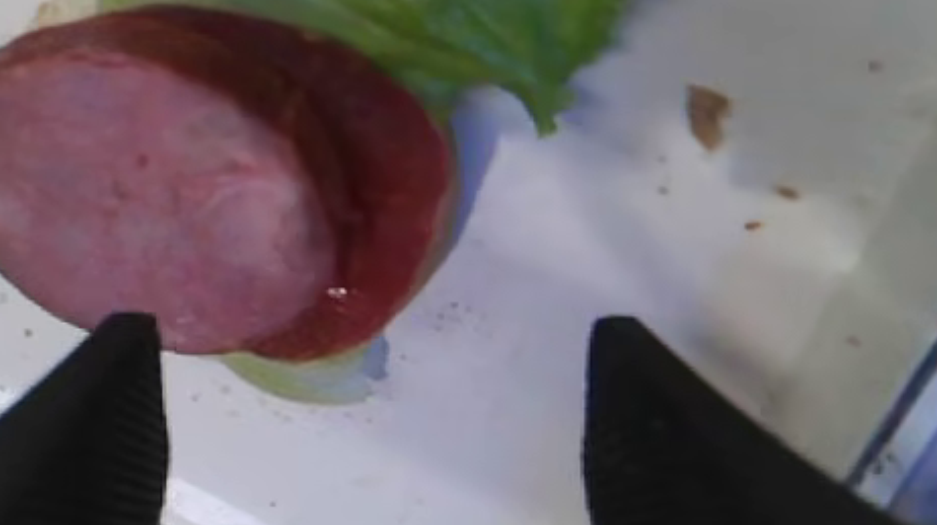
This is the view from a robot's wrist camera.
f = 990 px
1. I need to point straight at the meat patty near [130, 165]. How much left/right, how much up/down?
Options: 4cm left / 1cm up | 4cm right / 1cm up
4cm left / 1cm up
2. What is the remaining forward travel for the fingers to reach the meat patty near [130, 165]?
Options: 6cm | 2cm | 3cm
3cm
